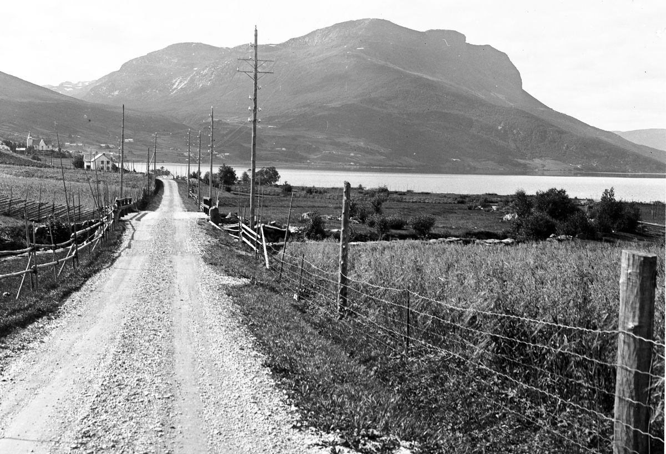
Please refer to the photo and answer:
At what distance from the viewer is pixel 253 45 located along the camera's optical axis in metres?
33.1

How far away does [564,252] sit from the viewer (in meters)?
17.5

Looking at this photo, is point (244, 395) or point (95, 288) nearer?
point (244, 395)

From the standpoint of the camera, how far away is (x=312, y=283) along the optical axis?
15.8 metres

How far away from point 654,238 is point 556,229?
276 inches

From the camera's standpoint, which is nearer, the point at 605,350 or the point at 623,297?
the point at 623,297

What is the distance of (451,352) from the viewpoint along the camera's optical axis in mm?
8734

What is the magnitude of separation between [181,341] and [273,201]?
6028 centimetres

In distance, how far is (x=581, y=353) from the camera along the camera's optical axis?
730 cm

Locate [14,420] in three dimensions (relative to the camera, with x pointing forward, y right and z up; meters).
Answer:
(6.72, -4.01, -2.44)

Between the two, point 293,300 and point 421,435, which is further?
point 293,300

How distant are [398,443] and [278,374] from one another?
9.23ft

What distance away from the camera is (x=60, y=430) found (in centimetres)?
650

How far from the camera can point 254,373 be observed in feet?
28.4

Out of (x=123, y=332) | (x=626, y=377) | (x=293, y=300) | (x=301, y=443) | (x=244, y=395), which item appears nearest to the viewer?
(x=626, y=377)

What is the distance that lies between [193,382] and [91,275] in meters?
10.9

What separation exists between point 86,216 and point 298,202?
1402 inches

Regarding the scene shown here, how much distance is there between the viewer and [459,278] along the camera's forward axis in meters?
11.9

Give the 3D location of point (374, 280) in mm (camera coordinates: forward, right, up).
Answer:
(13352, 1034, -1346)

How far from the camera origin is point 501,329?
27.5 feet

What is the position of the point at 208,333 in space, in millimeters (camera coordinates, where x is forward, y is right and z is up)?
(11148, -2590, -2214)

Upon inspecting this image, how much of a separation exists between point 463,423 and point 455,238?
1345 inches

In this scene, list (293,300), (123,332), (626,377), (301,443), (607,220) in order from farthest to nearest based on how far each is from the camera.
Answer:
(607,220) > (293,300) > (123,332) > (301,443) > (626,377)
